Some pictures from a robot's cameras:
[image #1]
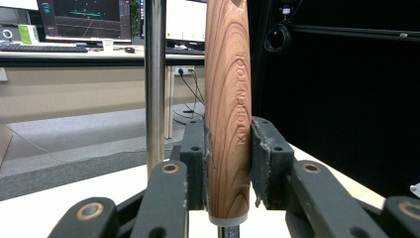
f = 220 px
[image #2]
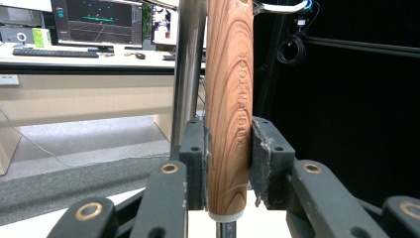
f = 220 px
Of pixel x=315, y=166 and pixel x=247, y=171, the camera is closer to pixel x=315, y=166.
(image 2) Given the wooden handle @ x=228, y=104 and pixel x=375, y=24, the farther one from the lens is pixel x=375, y=24.
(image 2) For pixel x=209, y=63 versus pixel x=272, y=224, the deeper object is pixel x=272, y=224.
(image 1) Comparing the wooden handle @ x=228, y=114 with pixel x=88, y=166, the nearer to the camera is the wooden handle @ x=228, y=114.
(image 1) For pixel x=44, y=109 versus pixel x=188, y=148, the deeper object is pixel x=44, y=109.
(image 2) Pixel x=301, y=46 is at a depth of 1.26 m.
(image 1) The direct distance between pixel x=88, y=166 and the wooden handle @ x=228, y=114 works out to 1.73 m.
